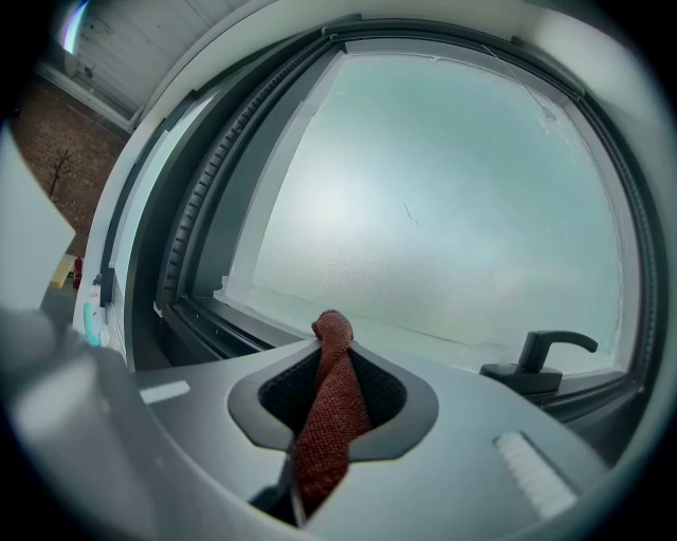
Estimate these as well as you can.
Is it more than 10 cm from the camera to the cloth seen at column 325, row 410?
no
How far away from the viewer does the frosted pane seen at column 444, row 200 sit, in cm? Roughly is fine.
16 cm
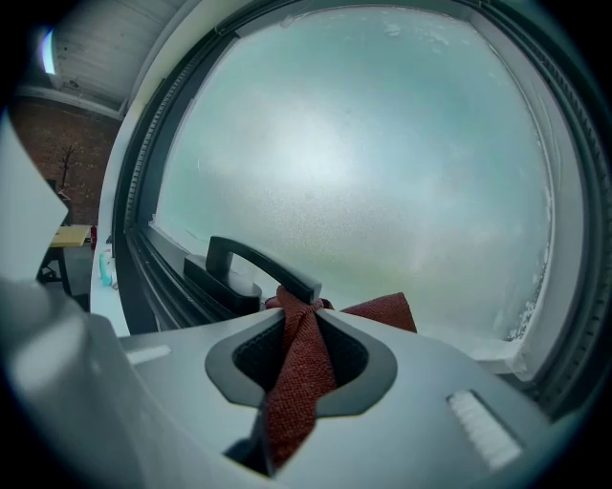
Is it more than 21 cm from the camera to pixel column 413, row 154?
no
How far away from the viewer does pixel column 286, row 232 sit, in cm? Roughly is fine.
14 cm
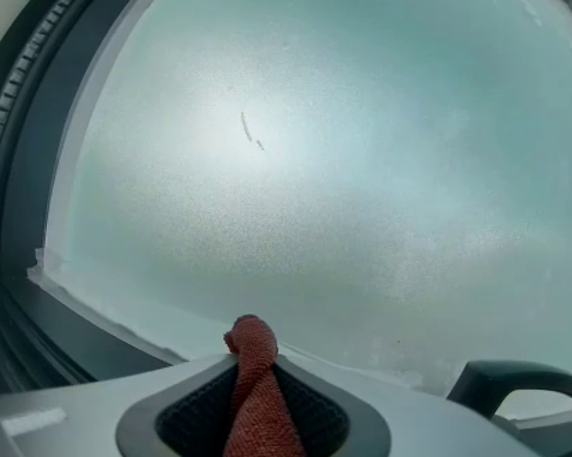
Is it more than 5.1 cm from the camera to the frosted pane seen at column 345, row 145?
yes
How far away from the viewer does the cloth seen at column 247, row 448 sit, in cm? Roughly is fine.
5 cm
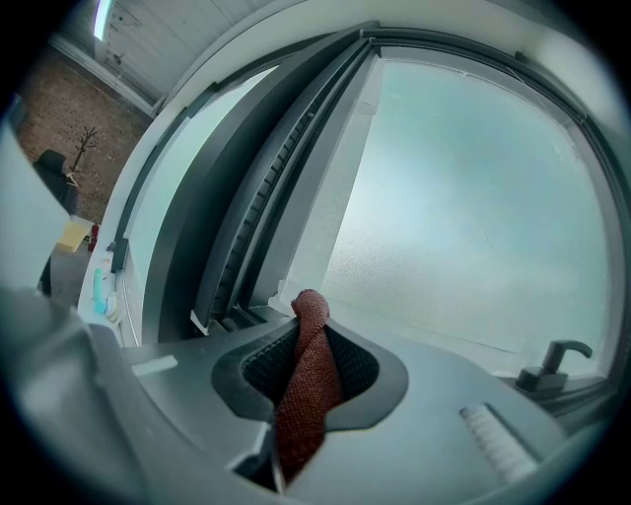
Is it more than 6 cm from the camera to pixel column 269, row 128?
yes
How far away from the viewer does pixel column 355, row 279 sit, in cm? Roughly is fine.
16 cm
